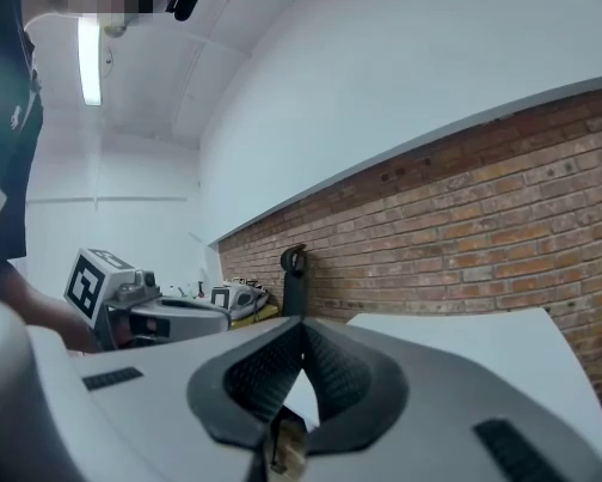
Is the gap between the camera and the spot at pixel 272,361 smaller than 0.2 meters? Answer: yes
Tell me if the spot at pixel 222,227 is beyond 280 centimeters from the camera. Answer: no
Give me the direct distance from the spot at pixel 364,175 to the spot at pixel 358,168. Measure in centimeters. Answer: 9.4 centimeters
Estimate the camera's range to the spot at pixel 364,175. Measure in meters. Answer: 0.789 meters
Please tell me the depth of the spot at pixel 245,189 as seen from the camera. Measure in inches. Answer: 53.5 inches
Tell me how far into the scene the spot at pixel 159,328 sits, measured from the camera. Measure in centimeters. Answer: 15.7 centimeters
